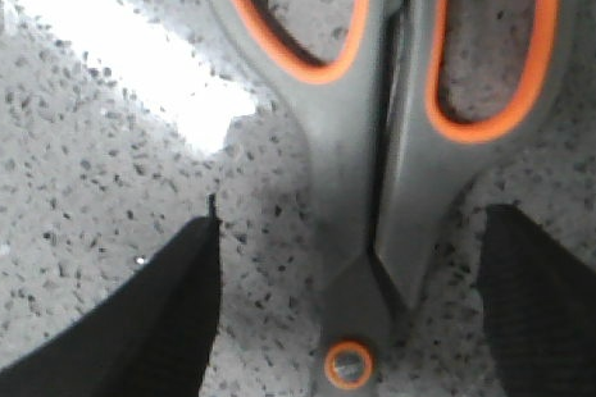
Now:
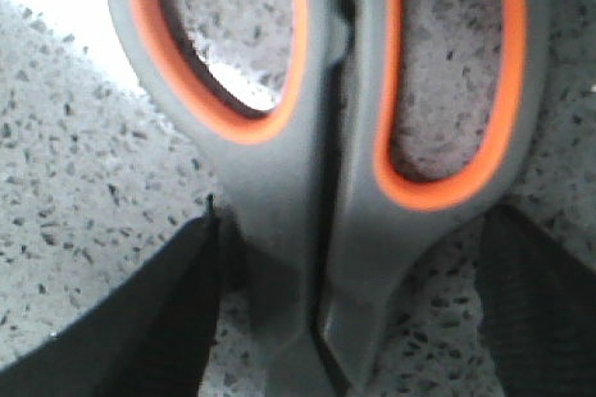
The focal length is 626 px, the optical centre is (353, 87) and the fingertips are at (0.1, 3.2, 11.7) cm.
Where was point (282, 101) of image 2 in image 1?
[347, 46]
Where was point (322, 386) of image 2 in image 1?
[379, 306]
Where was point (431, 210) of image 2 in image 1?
[474, 143]
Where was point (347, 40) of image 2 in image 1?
out of view
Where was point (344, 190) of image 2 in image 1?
[399, 124]
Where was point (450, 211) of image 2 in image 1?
[491, 144]
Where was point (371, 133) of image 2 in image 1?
[422, 76]
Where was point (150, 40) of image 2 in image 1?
out of view
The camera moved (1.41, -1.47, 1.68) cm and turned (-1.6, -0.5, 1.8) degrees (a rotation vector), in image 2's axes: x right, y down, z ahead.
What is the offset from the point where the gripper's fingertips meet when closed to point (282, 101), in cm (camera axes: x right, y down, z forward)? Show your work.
In image 1: (347, 46)
Lens distortion: small
Without the rotation = (347, 46) rotated by (1.6, 0.5, -1.8) degrees = (351, 29)
Parallax in y = 29 − 101 = -72 px
Pixels from centre = 29 − 87 = -58 px
Depth = (focal length × move down − pixels from centre × move ahead) / parallax = (626 × (-1.47) − (-58) × 1.68) / (-72) = (-920.22 − (-97.44)) / (-72) = -822.78 / (-72) = 11.4 cm
Right of the camera = (x − centre x) × depth / focal length = (282 − 353) × 11.4 / 626 = -1.3 cm
Down from the camera = (y − centre y) × depth / focal length = (101 − 87) × 11.4 / 626 = 0.3 cm
Offset = (right, down, depth) − fingertips = (-1.3, 0.3, 11.4) − (0.1, 3.2, 11.7) = (-1.4, -2.9, -0.3) cm
Between the fingers? no
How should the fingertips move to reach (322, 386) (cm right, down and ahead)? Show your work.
In image 1: (379, 306)
Lens distortion: small
Without the rotation = (379, 306) rotated by (1.6, 0.5, -1.8) degrees = (391, 286)
Parallax in y = 286 − 386 = -100 px
Pixels from centre = 286 − 87 = 199 px
Depth = (focal length × move down − pixels from centre × move ahead) / parallax = (626 × (-1.47) − 199 × 1.68) / (-100) = (-920.22 − 334.32) / (-100) = -1254.54 / (-100) = 12.5 cm
Right of the camera = (x − centre x) × depth / focal length = (322 − 353) × 12.5 / 626 = -0.6 cm
Down from the camera = (y − centre y) × depth / focal length = (386 − 87) × 12.5 / 626 = 6.0 cm
Offset = (right, down, depth) − fingertips = (-0.6, 6.0, 12.5) − (0.1, 3.2, 11.7) = (-0.7, 2.8, 0.8) cm
Between the fingers? no
